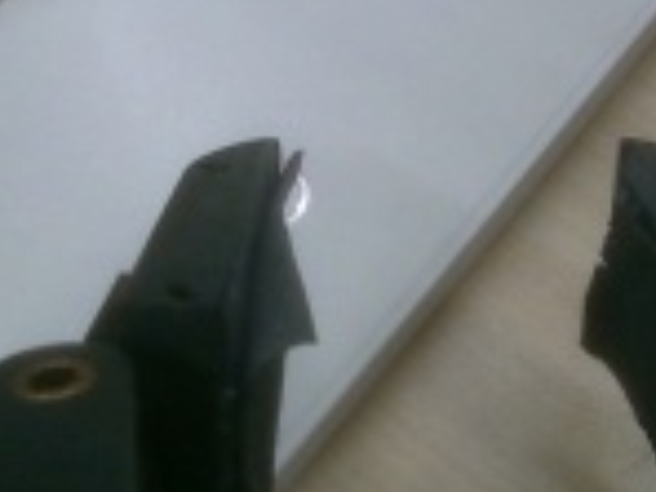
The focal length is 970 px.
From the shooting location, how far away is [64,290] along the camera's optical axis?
0.448ft

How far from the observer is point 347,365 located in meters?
0.13

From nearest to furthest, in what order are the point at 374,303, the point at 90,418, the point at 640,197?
the point at 90,418 < the point at 640,197 < the point at 374,303

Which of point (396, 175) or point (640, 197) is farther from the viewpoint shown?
point (396, 175)

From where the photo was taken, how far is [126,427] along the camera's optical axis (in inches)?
2.52

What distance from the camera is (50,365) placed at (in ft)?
0.23

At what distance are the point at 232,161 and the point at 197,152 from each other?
0.05m

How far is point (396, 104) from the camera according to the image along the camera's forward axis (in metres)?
0.14

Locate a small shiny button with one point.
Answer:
[303, 201]

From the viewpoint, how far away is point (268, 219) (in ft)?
0.28

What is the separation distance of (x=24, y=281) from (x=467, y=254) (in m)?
0.06

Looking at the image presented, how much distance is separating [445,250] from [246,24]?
1.95 inches

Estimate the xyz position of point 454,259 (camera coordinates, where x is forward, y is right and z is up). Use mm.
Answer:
(134, 17, -2)

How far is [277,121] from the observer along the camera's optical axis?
0.472 feet

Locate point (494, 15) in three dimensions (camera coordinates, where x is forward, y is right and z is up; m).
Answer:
(0.148, 0.026, 0.036)

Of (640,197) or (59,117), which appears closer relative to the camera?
(640,197)

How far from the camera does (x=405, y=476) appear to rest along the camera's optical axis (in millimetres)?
134

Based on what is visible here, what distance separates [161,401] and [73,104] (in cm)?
8.8
